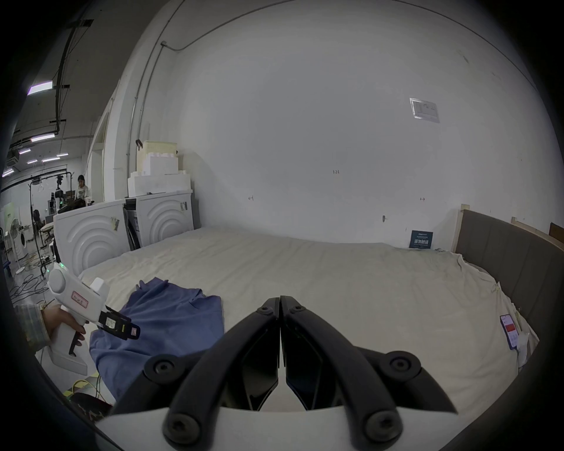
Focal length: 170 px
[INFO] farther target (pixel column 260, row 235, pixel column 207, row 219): pixel column 207, row 219
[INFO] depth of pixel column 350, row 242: 42.4in
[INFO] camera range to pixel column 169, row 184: 46.7in
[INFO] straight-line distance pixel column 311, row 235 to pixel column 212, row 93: 64.6in
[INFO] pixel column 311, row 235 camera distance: 46.0in
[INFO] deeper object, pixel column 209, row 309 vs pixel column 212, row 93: pixel column 212, row 93
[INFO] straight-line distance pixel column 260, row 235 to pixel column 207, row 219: 26.6in
